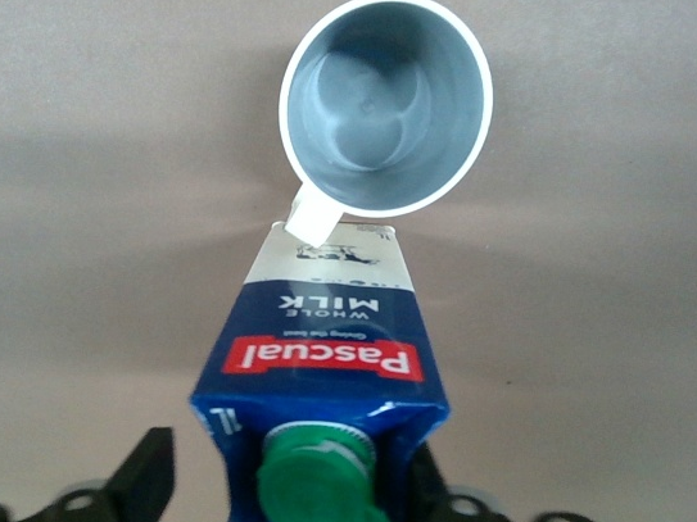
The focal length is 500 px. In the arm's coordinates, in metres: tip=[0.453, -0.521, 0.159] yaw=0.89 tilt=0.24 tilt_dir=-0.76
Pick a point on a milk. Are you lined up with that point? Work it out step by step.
Milk: at (326, 352)
Going straight down, the gripper lands at: (286, 467)
Offset right in the image: about 0.014 m
Offset up in the image: about 0.046 m
Image right, in the arm's axes = (cos(yaw), sin(yaw)) = (cos(0.89), sin(0.89)) = (0.629, 0.777)
Image up, in the arm's axes = (-sin(yaw), cos(yaw)) = (-0.777, 0.629)
Move = offset right * image right + offset up * image up = 0.014 * (0.629, 0.777) + 0.046 * (-0.777, 0.629) = (-0.027, 0.040) m
Target = tip + move = (0.453, -0.521) + (-0.027, 0.040) = (0.426, -0.481) m
Distance to move = sqrt((-0.027)^2 + 0.040^2) = 0.048 m
Lined up (within 0.02 m)? 0.048 >= 0.02, so no
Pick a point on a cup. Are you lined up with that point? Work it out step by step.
Cup: at (387, 101)
Going straight down, the gripper lands at: (286, 467)
Offset right in the image: about 0.049 m
Offset up in the image: about 0.116 m
Image right, in the arm's axes = (cos(yaw), sin(yaw)) = (cos(0.89), sin(0.89)) = (0.629, 0.777)
Image up, in the arm's axes = (-sin(yaw), cos(yaw)) = (-0.777, 0.629)
Move = offset right * image right + offset up * image up = 0.049 * (0.629, 0.777) + 0.116 * (-0.777, 0.629) = (-0.059, 0.111) m
Target = tip + move = (0.453, -0.521) + (-0.059, 0.111) = (0.394, -0.410) m
Distance to move = sqrt((-0.059)^2 + 0.111^2) = 0.126 m
Lined up (within 0.02 m)? 0.126 >= 0.02, so no
